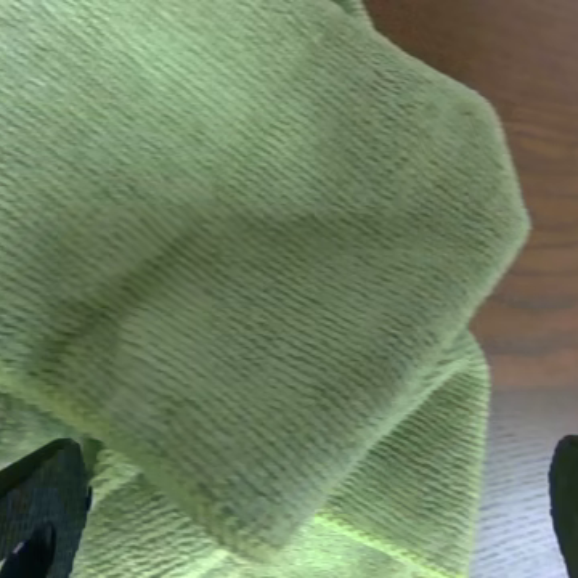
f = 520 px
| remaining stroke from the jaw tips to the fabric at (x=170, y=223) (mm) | 35 |
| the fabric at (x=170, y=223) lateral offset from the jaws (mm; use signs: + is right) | -30 |
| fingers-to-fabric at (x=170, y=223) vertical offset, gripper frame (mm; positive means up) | 37 |
